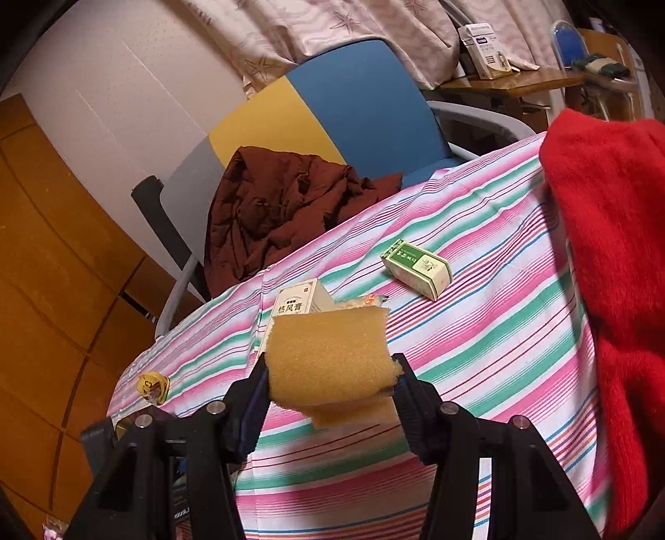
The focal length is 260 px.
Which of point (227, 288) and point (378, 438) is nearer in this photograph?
point (378, 438)

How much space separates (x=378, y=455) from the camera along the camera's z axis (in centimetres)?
16.4

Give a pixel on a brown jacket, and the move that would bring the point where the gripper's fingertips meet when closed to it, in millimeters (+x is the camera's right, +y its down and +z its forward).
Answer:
(282,208), offset (-147, -290, 616)

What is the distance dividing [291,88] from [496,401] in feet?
3.142

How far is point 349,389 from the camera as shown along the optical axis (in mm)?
97

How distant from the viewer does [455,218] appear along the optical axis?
27.8 centimetres

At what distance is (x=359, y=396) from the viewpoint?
0.097m

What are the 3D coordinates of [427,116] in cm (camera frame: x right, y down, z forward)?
(32.6, -58.8, 67.2)

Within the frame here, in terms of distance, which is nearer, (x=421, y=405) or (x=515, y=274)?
(x=421, y=405)

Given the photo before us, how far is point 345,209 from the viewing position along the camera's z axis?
0.628 m

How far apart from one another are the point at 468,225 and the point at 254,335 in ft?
1.007

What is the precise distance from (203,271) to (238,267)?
30.4 centimetres

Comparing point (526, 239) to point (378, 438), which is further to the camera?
point (526, 239)

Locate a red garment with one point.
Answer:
[615,270]

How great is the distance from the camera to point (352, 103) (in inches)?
26.47

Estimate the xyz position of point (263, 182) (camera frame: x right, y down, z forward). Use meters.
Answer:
(-0.203, -0.328, 0.706)

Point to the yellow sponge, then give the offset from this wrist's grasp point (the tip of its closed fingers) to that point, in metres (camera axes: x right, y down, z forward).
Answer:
(328, 353), offset (-0.002, -0.011, -0.028)

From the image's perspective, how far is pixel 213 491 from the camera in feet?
0.135

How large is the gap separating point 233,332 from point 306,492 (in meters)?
0.277

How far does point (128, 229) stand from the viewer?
3.742ft
